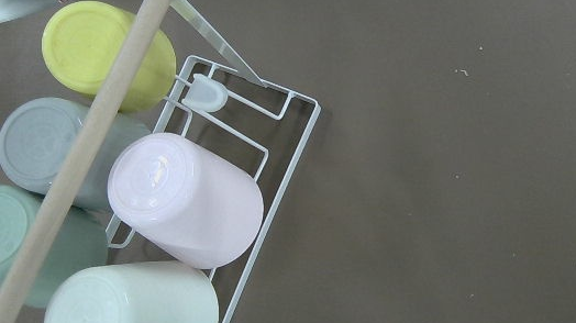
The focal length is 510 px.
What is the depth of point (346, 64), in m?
0.458
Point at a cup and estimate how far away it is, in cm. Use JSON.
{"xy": [174, 191], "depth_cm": 28.4}
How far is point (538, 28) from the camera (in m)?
0.441
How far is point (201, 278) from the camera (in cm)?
34.4
